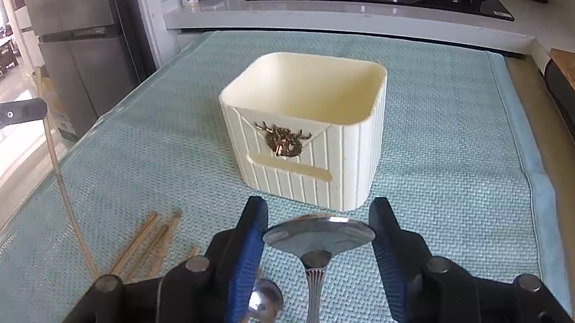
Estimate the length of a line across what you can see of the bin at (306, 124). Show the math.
Actual size ≈ 17.8 cm
Opposite edges: (291, 199), (307, 53)
Apparent size = √((307 − 291)² + (199 − 53)²) = 147 px
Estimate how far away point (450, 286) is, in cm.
6.5
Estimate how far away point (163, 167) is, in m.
0.418
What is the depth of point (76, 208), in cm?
35.1
